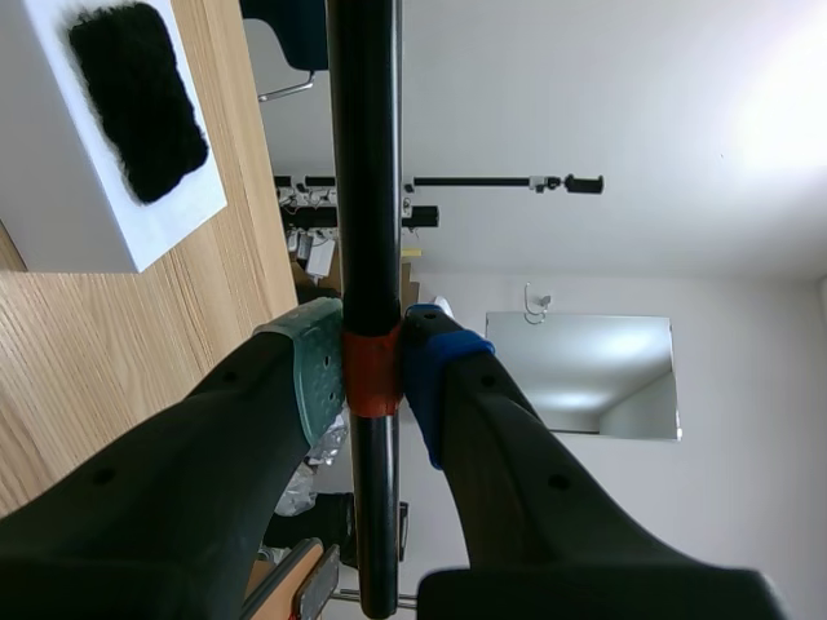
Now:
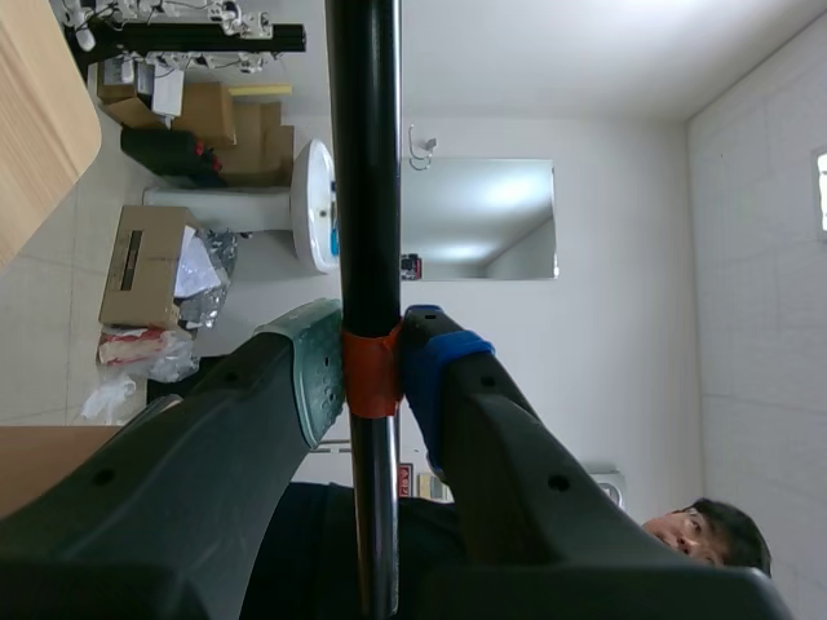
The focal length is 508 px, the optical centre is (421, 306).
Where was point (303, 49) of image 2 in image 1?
[435, 225]
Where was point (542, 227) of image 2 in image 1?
[661, 380]
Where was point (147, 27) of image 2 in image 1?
[314, 211]
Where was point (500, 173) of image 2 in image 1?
[615, 329]
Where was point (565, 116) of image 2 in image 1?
[681, 276]
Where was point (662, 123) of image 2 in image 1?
[788, 283]
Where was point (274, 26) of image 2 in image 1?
[413, 207]
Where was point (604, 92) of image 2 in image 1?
[720, 255]
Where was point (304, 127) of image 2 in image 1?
[428, 283]
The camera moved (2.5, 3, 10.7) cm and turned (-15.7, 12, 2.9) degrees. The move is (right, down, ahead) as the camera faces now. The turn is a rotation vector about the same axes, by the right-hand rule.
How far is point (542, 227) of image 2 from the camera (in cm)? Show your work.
Match in image 1: (661, 380)
Lens distortion: small
With the camera's turn undone = (661, 380) rotated by (15.7, -12, -2.9) degrees = (540, 230)
Parallax in y = 230 - 227 = 3 px, too small to triangulate
Depth: about 269.6 cm
